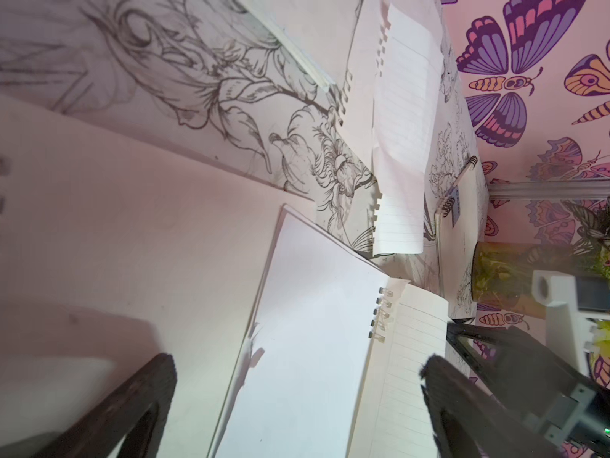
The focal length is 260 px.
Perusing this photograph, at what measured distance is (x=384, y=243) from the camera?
0.815 feet

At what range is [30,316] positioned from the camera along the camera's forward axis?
77 millimetres

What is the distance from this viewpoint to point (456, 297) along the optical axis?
0.501 m

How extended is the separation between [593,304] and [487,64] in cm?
39.0

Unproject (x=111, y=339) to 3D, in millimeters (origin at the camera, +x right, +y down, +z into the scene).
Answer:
(-70, 37, 92)

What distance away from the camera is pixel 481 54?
17.00 inches

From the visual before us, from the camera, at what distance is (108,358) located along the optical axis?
0.092 metres

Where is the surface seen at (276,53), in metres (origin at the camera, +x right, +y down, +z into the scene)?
(-0.016, -0.092, 0.143)

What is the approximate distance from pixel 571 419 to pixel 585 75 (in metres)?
0.492

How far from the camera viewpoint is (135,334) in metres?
0.098

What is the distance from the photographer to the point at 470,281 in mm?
603

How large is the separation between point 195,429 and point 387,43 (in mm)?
296

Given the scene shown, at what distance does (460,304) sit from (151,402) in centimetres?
59.6

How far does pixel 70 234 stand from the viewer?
82mm

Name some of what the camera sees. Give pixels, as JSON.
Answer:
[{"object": "rings", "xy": [382, 313]}]

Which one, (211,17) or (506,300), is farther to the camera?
(506,300)

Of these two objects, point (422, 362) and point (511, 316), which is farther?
point (511, 316)

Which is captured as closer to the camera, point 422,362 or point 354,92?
point 354,92
